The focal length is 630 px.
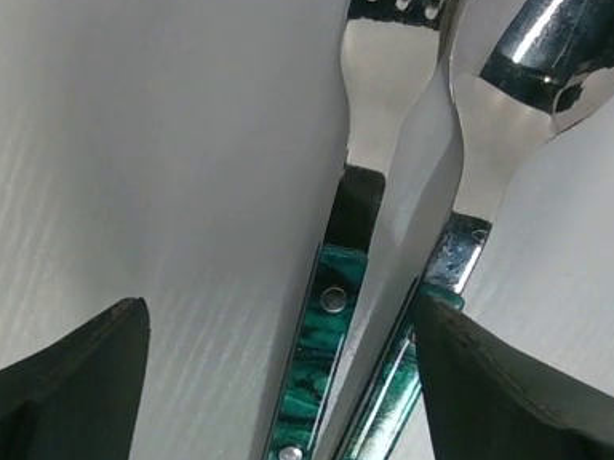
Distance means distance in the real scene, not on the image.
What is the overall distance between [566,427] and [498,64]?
3.41 inches

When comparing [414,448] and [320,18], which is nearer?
[320,18]

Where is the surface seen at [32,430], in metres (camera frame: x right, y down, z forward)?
(-0.036, 0.026, 0.080)

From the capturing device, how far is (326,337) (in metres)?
0.153

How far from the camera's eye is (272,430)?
0.535 ft

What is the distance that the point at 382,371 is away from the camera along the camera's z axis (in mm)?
162

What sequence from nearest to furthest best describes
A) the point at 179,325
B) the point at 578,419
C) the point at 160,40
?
the point at 578,419 < the point at 160,40 < the point at 179,325

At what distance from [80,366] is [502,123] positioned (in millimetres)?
103

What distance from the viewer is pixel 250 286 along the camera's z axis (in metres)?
0.158

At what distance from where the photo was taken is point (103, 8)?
0.444ft

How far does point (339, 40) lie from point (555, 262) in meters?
0.080

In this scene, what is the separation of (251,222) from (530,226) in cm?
7.0

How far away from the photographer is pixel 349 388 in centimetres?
16.9

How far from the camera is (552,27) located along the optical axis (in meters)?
0.131

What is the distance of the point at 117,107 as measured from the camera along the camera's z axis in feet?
0.465

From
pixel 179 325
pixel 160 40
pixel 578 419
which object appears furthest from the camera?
pixel 179 325

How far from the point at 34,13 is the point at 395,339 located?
11.4 centimetres

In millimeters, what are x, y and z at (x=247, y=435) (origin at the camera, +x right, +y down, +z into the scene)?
(-17, 56, 170)

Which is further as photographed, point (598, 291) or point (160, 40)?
point (598, 291)

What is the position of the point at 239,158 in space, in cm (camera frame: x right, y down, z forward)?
(-1.6, -1.7, 14.8)

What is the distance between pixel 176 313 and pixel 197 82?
2.28 inches

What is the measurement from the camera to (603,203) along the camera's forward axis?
0.161m
